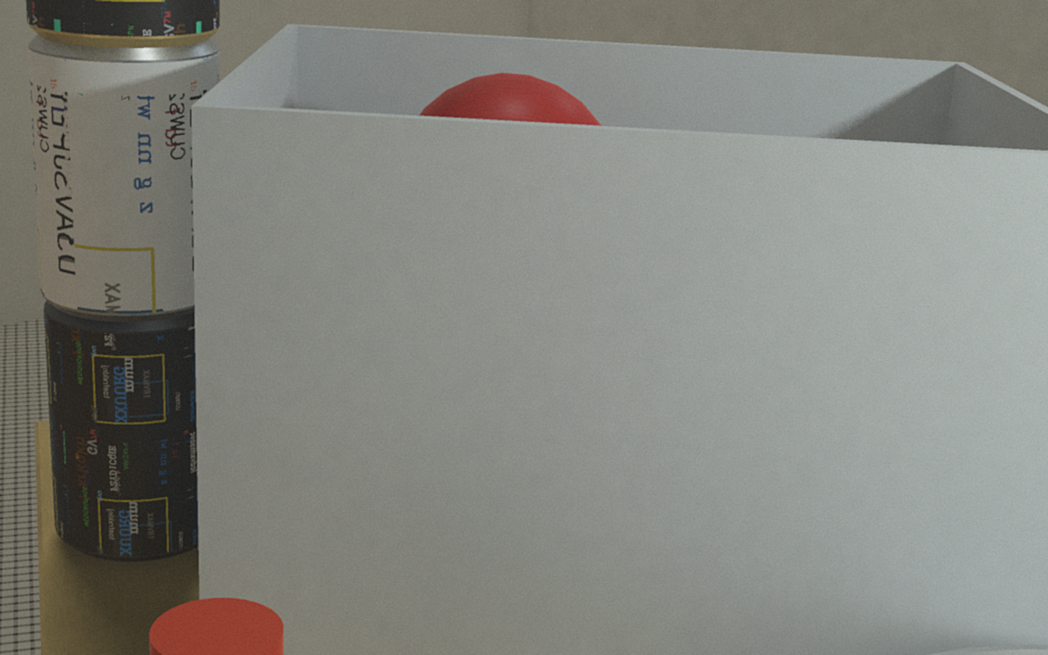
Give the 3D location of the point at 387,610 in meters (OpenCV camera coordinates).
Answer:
(-0.048, 0.099, 0.517)

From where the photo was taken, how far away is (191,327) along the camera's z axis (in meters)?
0.609

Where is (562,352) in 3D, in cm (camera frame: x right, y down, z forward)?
(1.3, 0.8, 48.6)

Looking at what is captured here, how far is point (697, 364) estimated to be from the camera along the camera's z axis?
0.487 meters

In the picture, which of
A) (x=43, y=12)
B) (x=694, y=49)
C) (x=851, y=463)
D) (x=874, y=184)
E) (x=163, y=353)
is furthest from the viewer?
(x=694, y=49)

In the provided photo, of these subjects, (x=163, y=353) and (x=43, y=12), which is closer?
(x=43, y=12)

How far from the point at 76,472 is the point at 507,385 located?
22.8cm

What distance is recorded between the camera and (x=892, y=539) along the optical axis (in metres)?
0.508

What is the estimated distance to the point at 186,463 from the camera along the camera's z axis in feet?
2.053

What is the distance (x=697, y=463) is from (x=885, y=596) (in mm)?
84

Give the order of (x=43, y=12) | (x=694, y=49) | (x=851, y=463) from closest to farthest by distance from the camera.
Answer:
(x=851, y=463) → (x=43, y=12) → (x=694, y=49)

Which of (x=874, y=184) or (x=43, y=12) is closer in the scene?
(x=874, y=184)

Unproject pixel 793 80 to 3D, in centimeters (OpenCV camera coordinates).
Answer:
(11.9, -10.9, 65.2)

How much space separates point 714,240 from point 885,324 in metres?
0.064

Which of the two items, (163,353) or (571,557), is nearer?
(571,557)

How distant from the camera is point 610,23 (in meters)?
4.059

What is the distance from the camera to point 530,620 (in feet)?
1.700

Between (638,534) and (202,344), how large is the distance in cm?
16.1

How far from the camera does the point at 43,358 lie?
10.305 feet

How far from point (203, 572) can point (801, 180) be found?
0.243 m

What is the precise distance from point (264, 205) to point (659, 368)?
13.9 cm

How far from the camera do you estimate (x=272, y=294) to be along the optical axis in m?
0.479

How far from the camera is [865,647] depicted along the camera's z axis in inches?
20.55
